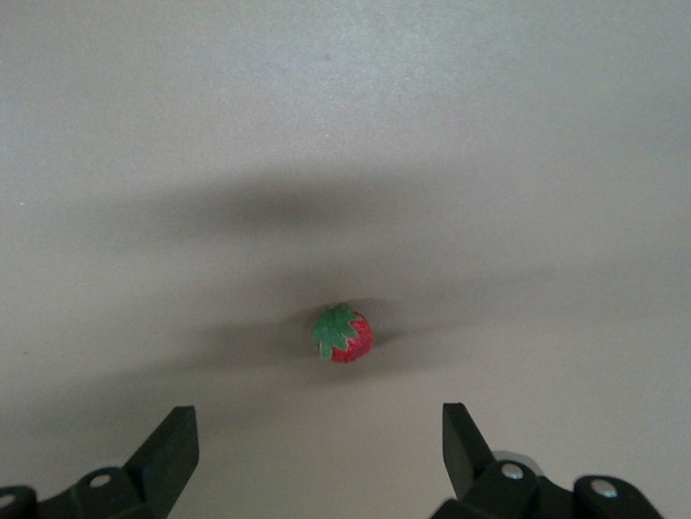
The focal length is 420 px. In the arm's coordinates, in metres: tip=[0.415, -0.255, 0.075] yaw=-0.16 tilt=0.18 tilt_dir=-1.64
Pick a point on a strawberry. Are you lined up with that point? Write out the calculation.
Strawberry: pixel (341, 334)
Spot straight below the gripper: (325, 332)
Gap right in the picture ≈ 0.009 m
Gap up in the picture ≈ -0.001 m
Picture right, in the arm's axes = (cos(yaw), sin(yaw)) = (cos(-0.16), sin(-0.16)) = (0.987, -0.159)
Picture up, in the arm's axes = (-sin(yaw), cos(yaw)) = (0.159, 0.987)
Move = gap right * picture right + gap up * picture up = 0.009 * (0.987, -0.159) + (-0.001) * (0.159, 0.987) = (0.009, -0.002) m
Goal = tip + move = (0.415, -0.255) + (0.009, -0.002) = (0.424, -0.257) m
Length of the move = sqrt(0.009^2 + (-0.002)^2) = 0.009 m
Lined up (within 0.02 m)? 0.009 < 0.02, so yes
